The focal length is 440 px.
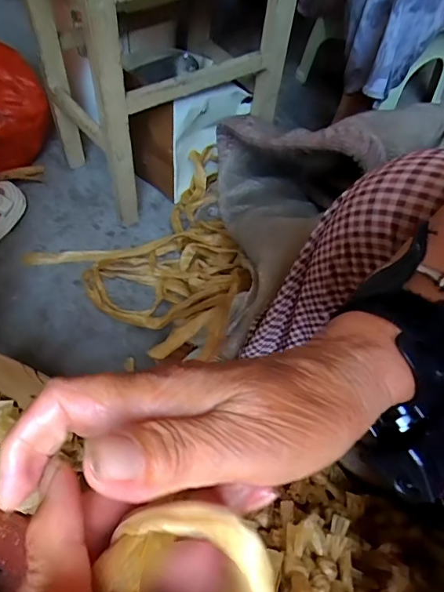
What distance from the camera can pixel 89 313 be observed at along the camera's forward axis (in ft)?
2.408

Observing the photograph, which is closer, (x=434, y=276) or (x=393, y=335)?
(x=393, y=335)

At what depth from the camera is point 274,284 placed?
499 mm

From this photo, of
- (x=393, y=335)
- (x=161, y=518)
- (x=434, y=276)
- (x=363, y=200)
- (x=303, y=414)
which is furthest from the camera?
(x=363, y=200)

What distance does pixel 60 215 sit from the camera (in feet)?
2.837

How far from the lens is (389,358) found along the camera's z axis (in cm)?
18.2

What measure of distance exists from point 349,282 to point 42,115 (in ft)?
2.519

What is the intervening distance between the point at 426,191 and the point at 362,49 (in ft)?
1.892

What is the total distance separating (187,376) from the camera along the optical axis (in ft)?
0.508

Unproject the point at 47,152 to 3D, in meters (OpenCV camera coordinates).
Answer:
(-0.396, -0.322, 0.968)

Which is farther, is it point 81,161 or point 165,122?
point 81,161

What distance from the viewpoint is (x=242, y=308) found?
56.2cm

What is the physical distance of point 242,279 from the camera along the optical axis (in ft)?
2.113

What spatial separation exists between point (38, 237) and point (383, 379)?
78.4 centimetres

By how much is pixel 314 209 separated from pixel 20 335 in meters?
0.523

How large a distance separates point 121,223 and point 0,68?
35.2 centimetres

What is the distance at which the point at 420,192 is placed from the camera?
0.973ft

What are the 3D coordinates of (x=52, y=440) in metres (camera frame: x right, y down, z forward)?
(-0.062, 0.053, 0.154)

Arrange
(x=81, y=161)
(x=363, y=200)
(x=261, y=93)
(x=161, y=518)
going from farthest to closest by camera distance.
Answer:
(x=81, y=161)
(x=261, y=93)
(x=363, y=200)
(x=161, y=518)

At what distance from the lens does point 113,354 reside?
718 mm

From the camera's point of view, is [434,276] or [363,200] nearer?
[434,276]

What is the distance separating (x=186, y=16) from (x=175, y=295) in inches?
21.19

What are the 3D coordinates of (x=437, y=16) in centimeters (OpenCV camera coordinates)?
(30.0, -39.5, 67.2)
